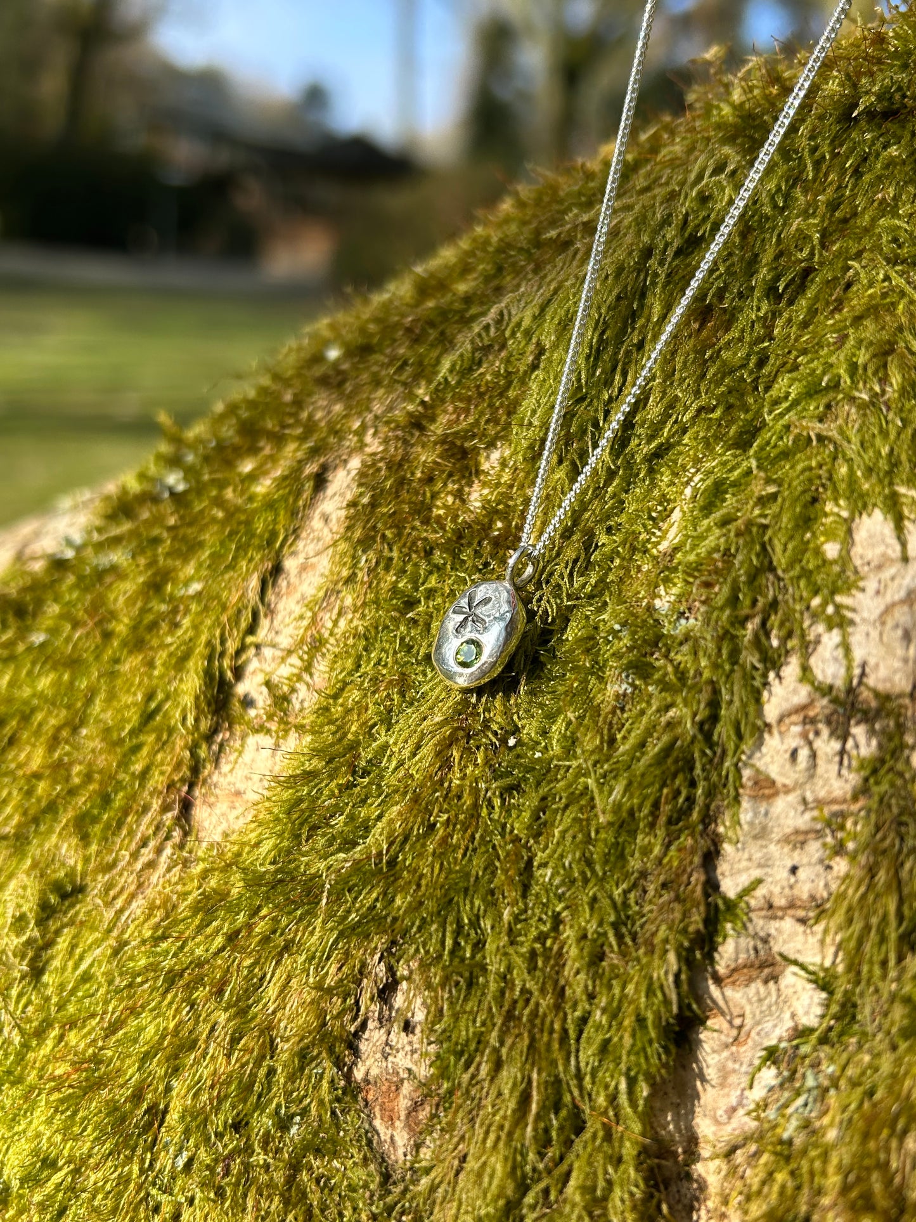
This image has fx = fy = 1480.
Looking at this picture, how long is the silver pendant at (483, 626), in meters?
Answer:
About 0.014 meters
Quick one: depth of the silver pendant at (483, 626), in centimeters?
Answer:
About 13.1 centimeters
